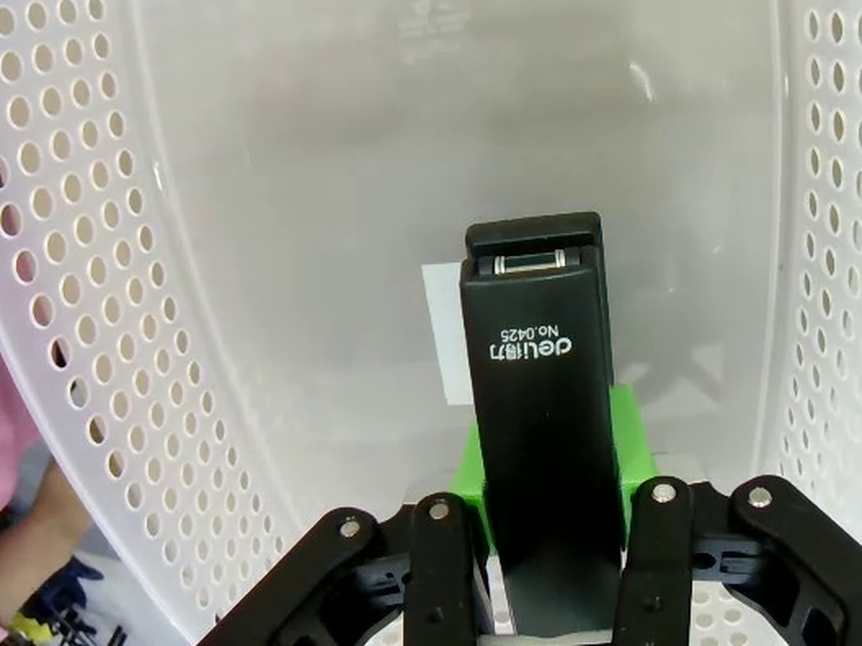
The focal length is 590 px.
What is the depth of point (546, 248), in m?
0.12
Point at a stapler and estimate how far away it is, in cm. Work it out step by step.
Location: (541, 452)
Endpoints: (479, 431), (611, 420)
Size in the image = √((611 - 479)² + (431 - 420)²) = 132 px
Physical size ≈ 2.6 cm
Depth = focal length · physical size / size in the image = 590 · 2.6 / 132 = 11.6 cm
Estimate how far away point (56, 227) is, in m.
0.12
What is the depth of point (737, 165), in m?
0.15
